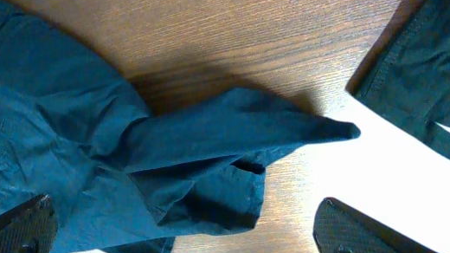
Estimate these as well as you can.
Tell me how far the end effector's fingertips are from the navy cloth at pixel (x=50, y=130). about 29.6 centimetres
